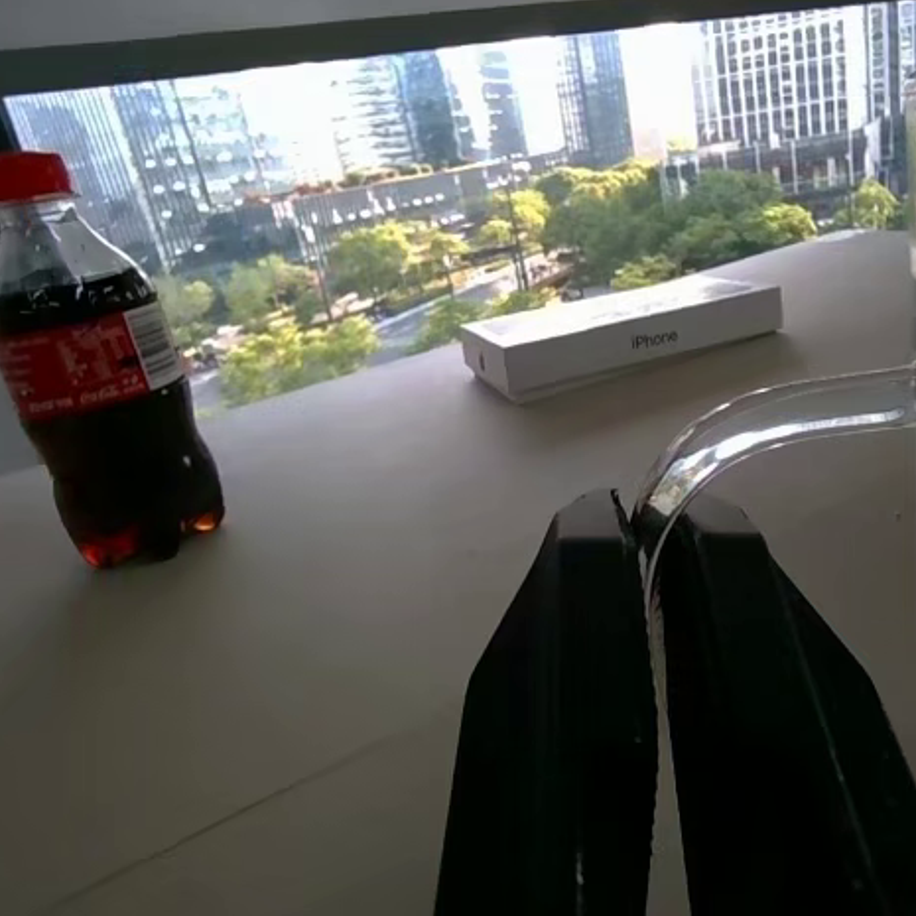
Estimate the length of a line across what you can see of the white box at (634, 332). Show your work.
Physical size ≈ 18.9 cm
Edge pixels: (470, 368), (780, 301)
Size in pixels = √((780 − 470)² + (368 − 301)²) = 317 px
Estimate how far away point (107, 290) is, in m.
0.27
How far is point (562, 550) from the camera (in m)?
0.08
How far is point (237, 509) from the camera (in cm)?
34.3
